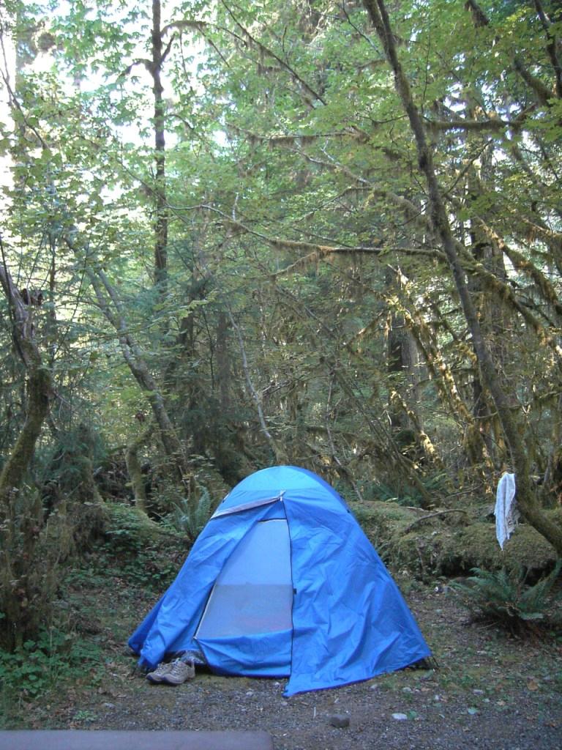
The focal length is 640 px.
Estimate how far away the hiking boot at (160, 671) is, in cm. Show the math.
Edge pixels: (148, 681), (172, 662)
Physical span ~ 24.0 cm
Apparent span = sqrt((172 - 148)**2 + (681 - 662)**2) = 31 px
Distance = focal length * physical span / apparent span = 640 * 24.0 / 31 = 495.5 cm
